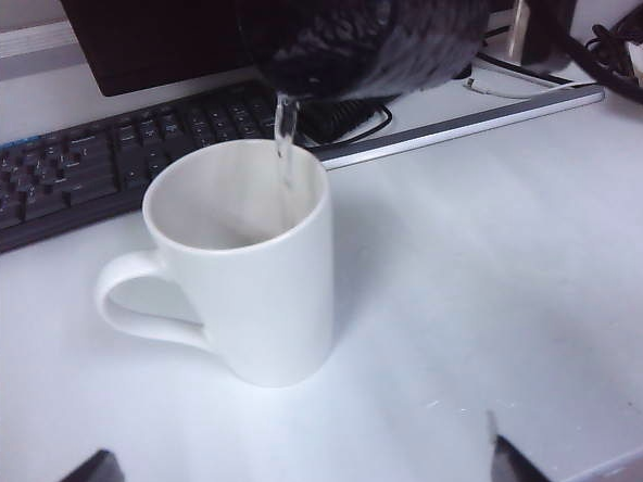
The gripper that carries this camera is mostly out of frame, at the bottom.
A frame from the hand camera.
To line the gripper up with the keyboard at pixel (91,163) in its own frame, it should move 21 cm left and 5 cm down.
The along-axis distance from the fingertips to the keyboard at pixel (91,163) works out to 34 cm.
